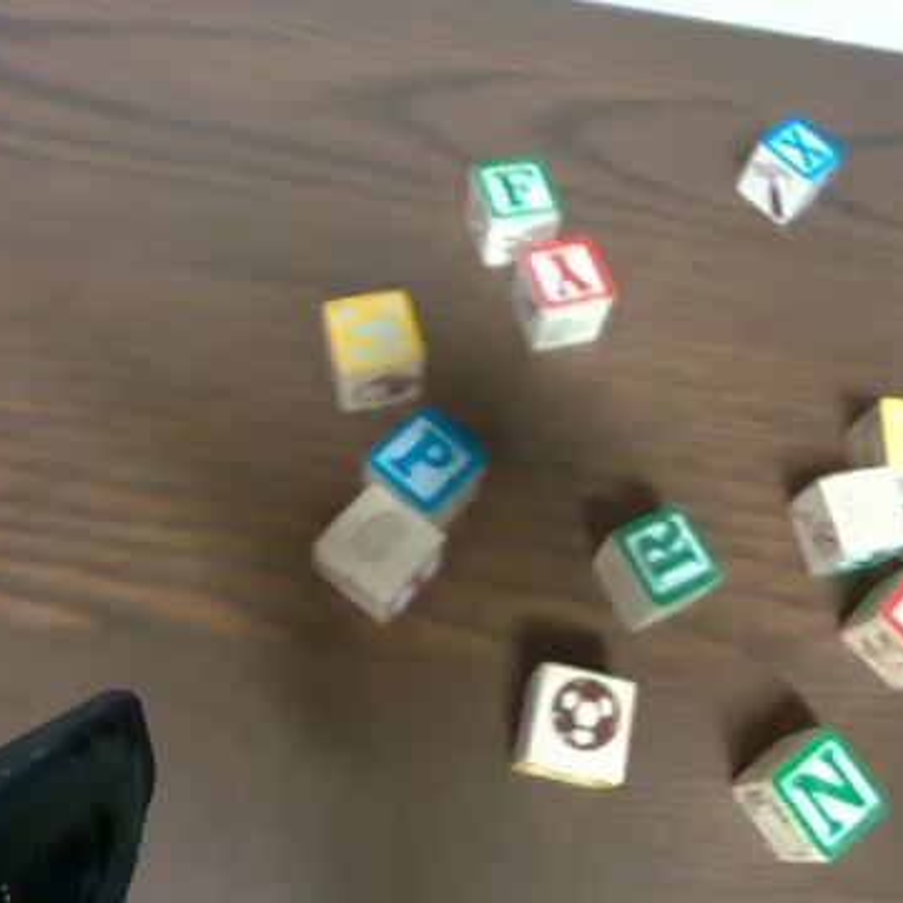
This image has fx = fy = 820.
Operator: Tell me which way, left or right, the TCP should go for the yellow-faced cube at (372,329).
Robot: Left
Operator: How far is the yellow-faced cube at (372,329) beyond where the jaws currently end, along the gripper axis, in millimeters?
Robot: About 210 millimeters
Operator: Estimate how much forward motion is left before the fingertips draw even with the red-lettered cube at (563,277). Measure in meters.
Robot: About 0.242 meters
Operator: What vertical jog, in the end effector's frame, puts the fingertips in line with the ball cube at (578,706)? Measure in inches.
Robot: Down: 4.1 inches
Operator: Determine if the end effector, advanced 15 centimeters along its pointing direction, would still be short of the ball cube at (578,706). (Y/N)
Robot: N
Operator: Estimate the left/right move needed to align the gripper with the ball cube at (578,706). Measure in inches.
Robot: Right: 0.5 inches
